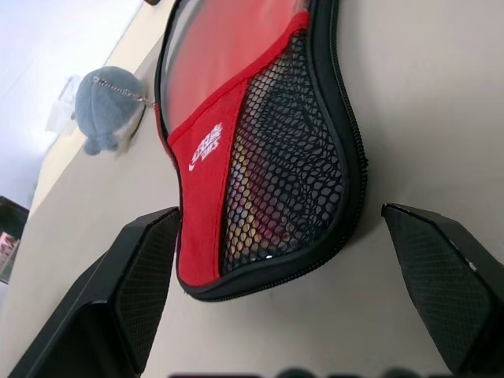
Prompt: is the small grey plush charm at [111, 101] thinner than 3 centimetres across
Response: nope

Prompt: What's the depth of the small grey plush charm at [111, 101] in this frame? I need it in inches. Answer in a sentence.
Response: The small grey plush charm at [111, 101] has a depth from the camera of 13.3 inches.

